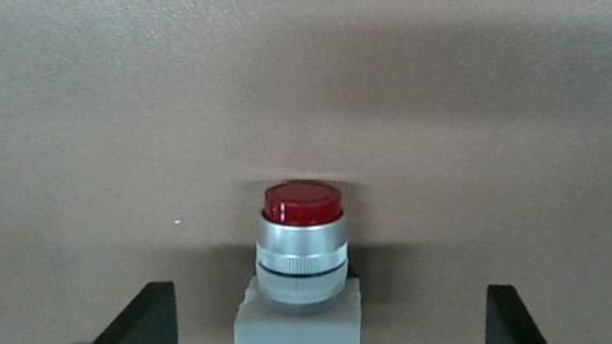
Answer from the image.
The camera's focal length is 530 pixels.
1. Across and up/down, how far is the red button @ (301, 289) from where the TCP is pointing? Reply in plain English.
To point right at the red button @ (301, 289), I need to shift 8 mm left and 12 mm up.
